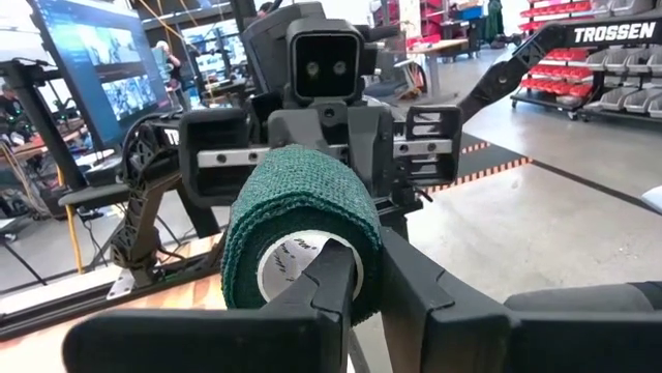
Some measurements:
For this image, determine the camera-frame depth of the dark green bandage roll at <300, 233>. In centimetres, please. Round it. 9
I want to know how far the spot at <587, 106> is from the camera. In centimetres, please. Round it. 289
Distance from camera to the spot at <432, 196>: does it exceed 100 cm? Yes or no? Yes.
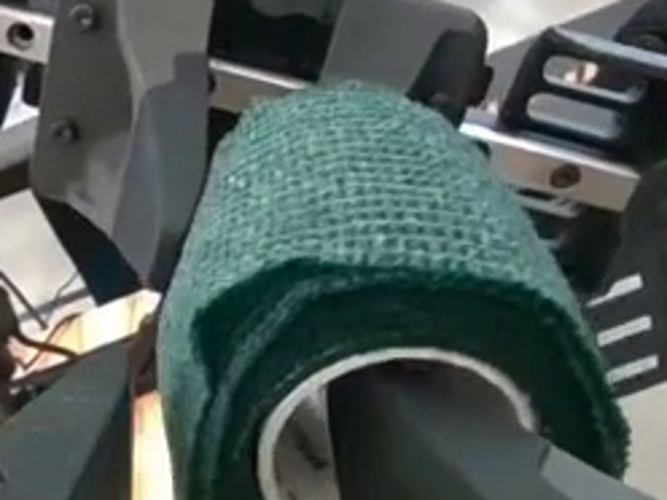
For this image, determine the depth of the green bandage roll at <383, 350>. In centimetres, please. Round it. 9
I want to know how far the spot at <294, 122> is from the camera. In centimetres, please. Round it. 12
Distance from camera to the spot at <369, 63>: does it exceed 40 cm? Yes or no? No.
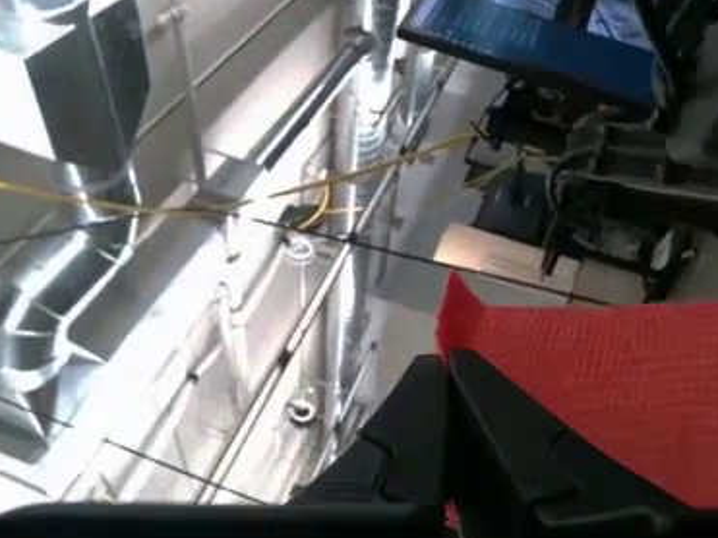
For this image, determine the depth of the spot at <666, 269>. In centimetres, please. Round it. 399
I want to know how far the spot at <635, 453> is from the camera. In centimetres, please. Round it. 11
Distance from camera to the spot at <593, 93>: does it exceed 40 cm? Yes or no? Yes.
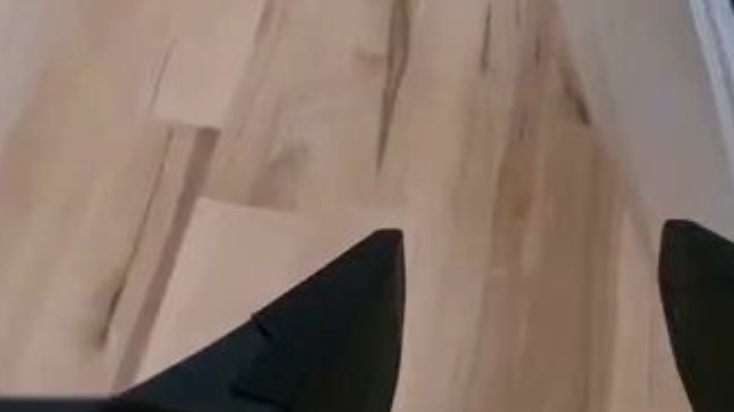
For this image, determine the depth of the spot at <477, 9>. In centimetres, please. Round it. 32
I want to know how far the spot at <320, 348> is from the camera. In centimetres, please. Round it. 7
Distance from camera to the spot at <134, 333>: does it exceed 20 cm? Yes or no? Yes.
